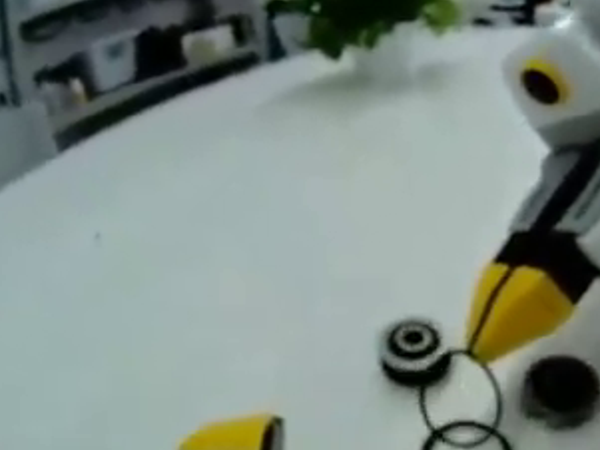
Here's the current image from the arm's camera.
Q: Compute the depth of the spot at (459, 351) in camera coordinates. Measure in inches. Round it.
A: 9 in
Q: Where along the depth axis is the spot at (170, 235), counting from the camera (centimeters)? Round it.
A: 45 cm
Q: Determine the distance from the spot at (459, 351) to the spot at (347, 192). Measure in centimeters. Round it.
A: 25 cm
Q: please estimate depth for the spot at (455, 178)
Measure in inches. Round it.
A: 17 in
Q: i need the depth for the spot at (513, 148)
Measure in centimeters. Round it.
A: 47 cm
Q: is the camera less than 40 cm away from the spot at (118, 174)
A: nope
